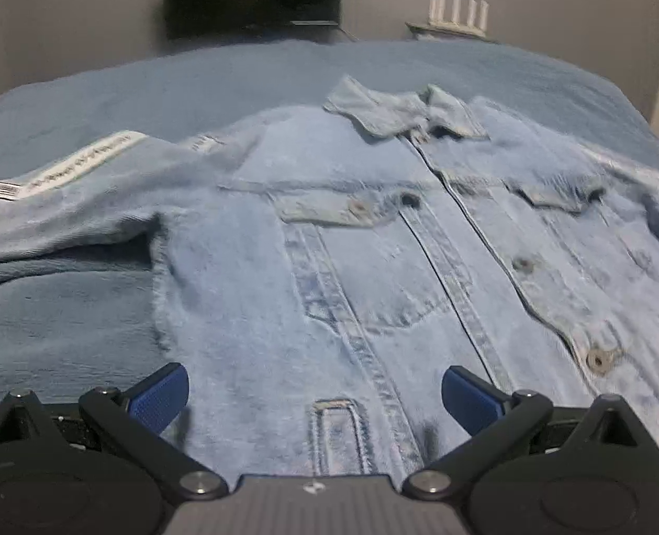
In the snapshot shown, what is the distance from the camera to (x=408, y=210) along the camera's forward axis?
1.094ft

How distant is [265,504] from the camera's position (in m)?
0.054

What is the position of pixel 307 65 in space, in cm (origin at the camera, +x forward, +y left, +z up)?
(68.7, 4.0, 39.5)

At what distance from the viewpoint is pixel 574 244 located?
0.326m

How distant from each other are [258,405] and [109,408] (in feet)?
0.358

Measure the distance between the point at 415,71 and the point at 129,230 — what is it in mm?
666

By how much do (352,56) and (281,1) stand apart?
101.4 cm

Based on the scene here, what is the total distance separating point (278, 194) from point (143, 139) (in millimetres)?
150

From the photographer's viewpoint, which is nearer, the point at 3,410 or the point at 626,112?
the point at 3,410

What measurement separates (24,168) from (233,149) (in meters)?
0.289

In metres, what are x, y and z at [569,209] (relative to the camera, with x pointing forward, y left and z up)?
(0.362, -0.261, 0.063)

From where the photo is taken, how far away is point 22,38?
129.5cm

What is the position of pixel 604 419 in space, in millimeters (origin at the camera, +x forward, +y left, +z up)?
(74, -70, -38)

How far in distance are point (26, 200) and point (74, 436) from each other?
0.302 meters

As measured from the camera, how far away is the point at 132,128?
0.450 metres

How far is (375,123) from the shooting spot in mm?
447

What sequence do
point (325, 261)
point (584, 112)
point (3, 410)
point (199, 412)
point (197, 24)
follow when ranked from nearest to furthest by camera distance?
1. point (3, 410)
2. point (199, 412)
3. point (325, 261)
4. point (584, 112)
5. point (197, 24)

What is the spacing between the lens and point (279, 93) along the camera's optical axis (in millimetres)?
559

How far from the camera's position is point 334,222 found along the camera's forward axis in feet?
1.015

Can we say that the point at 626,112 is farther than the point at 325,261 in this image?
Yes

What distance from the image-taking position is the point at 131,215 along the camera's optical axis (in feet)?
0.779

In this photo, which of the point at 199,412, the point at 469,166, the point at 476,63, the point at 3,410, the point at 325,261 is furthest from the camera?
the point at 476,63

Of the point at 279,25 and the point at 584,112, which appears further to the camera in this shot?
the point at 279,25
